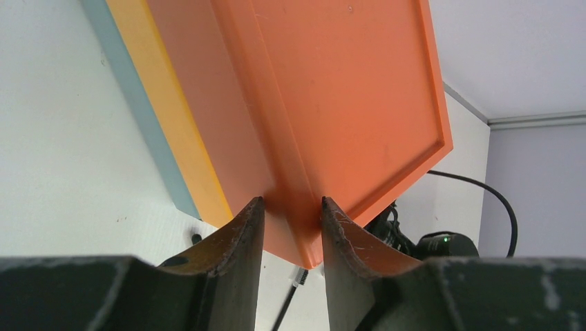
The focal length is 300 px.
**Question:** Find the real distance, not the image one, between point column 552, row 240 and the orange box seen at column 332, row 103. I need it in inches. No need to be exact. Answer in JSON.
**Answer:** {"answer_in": 35}

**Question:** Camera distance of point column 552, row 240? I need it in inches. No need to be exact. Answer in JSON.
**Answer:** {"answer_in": 29}

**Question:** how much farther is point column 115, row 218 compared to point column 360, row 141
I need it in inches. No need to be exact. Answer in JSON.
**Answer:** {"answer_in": 4}

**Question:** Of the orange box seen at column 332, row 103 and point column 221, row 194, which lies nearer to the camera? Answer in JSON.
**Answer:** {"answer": "orange box seen at column 332, row 103"}

